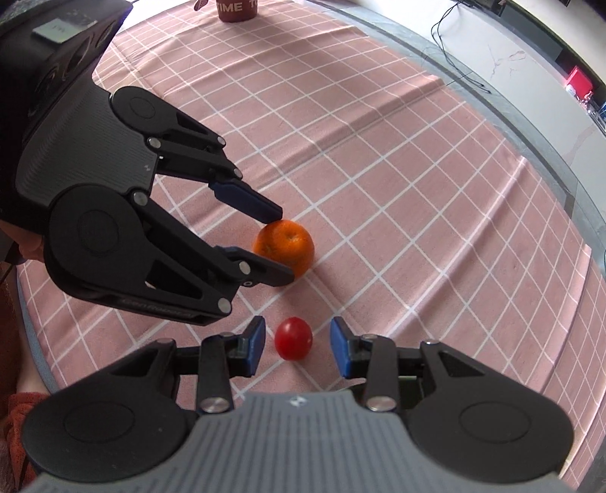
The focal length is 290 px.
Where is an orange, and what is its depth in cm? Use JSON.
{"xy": [285, 242], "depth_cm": 18.3}
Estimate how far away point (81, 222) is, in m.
0.076
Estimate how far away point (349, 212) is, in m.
0.232
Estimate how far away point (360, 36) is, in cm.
34.5
